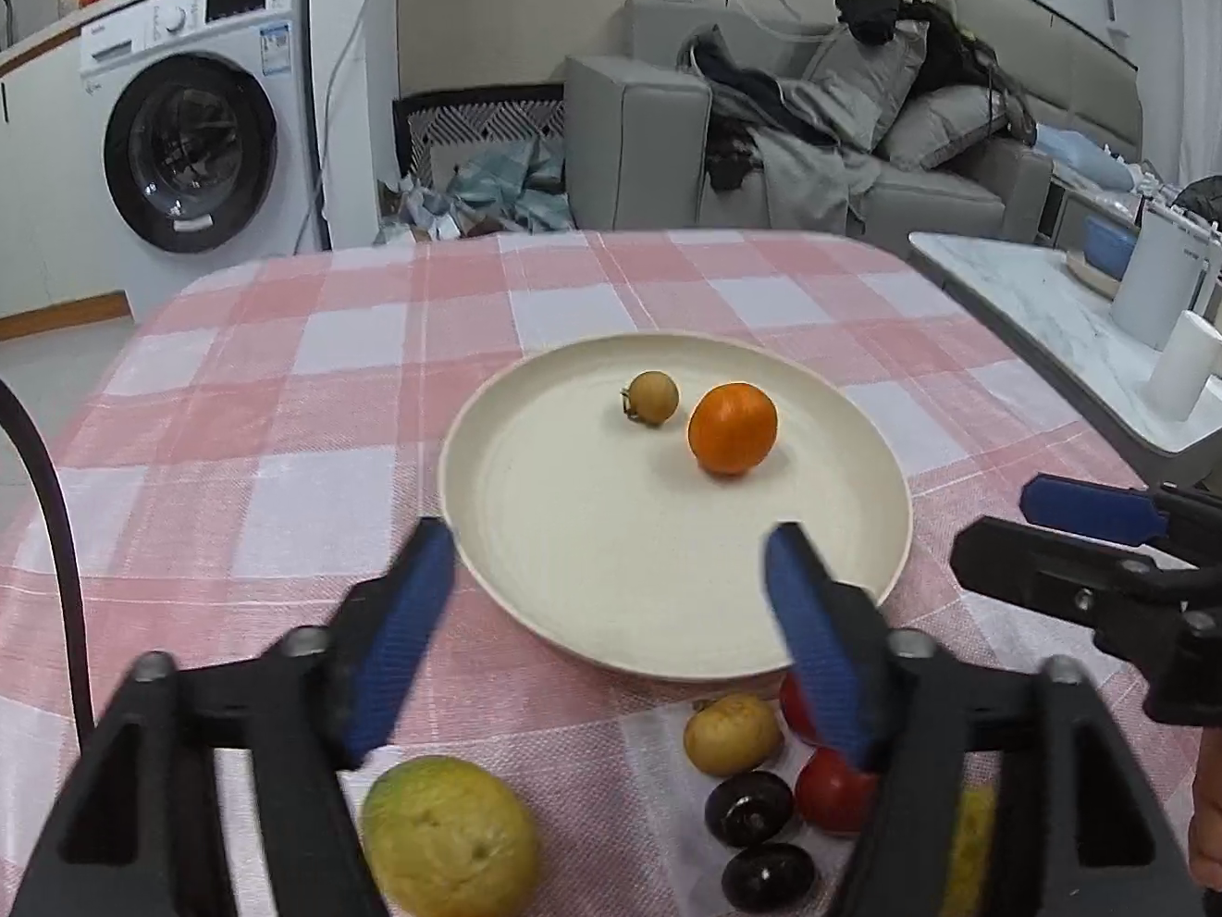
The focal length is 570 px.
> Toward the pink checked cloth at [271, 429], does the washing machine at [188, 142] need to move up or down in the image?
down
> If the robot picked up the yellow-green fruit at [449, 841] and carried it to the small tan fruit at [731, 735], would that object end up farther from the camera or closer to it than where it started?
farther
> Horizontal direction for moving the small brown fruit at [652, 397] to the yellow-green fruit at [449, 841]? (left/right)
left
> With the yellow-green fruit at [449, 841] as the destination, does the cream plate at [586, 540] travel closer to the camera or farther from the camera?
closer
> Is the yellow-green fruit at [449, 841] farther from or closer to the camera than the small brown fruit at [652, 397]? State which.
closer
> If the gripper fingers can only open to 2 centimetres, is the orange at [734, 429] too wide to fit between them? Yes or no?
yes
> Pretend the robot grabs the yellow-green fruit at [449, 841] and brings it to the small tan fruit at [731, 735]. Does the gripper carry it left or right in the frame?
right
